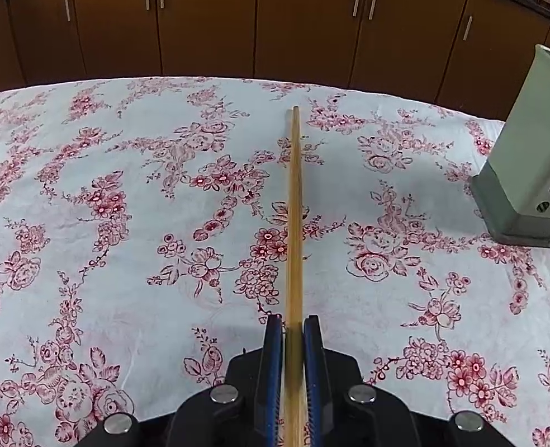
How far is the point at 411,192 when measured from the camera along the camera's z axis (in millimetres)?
188

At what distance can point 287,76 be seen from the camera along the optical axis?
4.151ft

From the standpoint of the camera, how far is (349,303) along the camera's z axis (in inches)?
5.44

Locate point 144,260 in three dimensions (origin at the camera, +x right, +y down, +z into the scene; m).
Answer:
(-0.058, 0.016, 0.146)

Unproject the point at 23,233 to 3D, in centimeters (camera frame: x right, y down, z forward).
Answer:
(-13.6, 0.3, 15.0)

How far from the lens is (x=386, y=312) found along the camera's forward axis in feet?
0.446

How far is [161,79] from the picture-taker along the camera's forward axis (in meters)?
0.262

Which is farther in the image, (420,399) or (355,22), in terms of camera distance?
(355,22)

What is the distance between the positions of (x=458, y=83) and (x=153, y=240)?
1426 mm

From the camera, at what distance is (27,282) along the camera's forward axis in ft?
0.431

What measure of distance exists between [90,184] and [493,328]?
22.3cm

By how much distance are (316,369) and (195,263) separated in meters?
0.082

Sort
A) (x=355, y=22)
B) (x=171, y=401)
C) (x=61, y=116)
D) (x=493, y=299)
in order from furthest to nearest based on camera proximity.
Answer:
(x=355, y=22), (x=61, y=116), (x=493, y=299), (x=171, y=401)

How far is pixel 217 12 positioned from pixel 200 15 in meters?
0.065

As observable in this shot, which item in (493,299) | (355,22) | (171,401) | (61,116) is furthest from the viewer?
(355,22)

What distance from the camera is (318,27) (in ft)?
3.603

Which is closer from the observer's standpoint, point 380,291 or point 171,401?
point 171,401

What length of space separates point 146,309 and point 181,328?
0.057 feet

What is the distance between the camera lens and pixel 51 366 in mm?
108

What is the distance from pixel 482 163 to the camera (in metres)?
0.218

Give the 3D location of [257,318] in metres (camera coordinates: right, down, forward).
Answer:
(-0.007, 0.037, 0.132)

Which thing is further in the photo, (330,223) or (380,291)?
(330,223)
